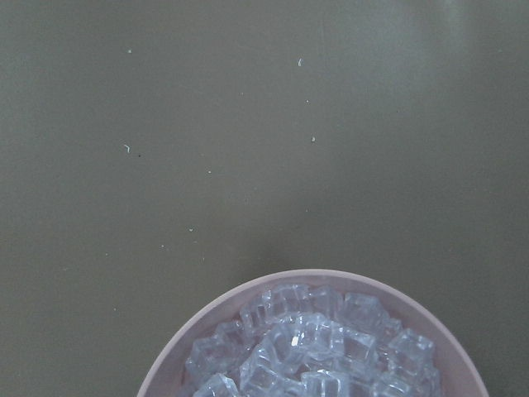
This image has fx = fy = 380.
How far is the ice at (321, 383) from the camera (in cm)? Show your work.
Physical span ≈ 2.7 cm
Edge pixels: (303, 383), (348, 383)
Apparent span = 348 − 303 = 45 px
Depth = focal length × physical span ÷ apparent span = 380 × 2.7 ÷ 45 = 22.8 cm
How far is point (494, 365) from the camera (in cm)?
31.1
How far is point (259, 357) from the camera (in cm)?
24.3
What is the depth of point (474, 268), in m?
0.324
